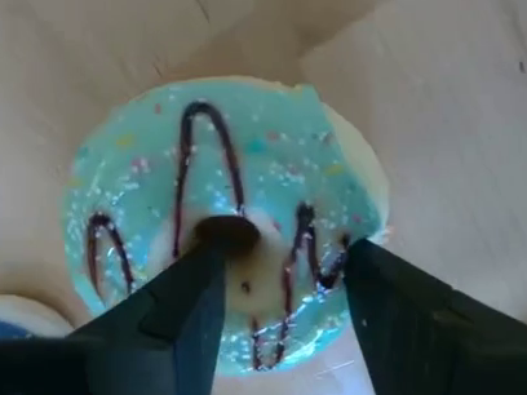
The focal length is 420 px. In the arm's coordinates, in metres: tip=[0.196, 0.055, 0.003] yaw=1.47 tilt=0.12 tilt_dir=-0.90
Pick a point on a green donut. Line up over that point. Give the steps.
Green donut: pixel (226, 218)
Where the gripper would land: (294, 262)
Error right in the picture ≈ -0.016 m
Error up in the picture ≈ 0.017 m
Picture right, in the arm's axes = (cos(yaw), sin(yaw)) = (cos(1.47), sin(1.47)) = (0.101, 0.995)
Picture up, in the arm's axes = (-sin(yaw), cos(yaw)) = (-0.995, 0.101)
Move = error right × picture right + error up × picture up = -0.016 × (0.101, 0.995) + 0.017 × (-0.995, 0.101) = (-0.019, -0.014) m
New position = tip + move = (0.196, 0.055) + (-0.019, -0.014) = (0.177, 0.041) m
Length of the move = √((-0.019)² + (-0.014)²) = 0.024 m
Lined up before the move (within 0.02 m)? 0.024 ≥ 0.02, so no
